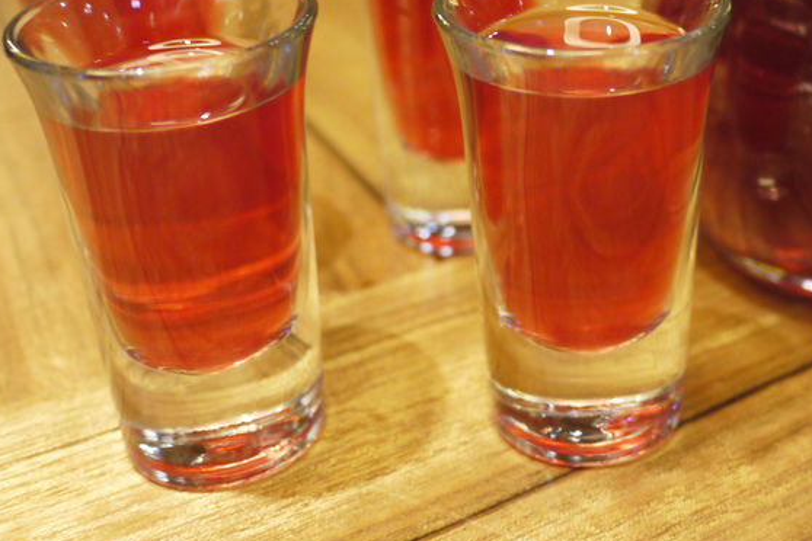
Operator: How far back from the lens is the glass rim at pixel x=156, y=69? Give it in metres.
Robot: Around 0.271 meters.
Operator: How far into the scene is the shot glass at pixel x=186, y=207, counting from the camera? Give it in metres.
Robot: The depth is 0.285 meters.
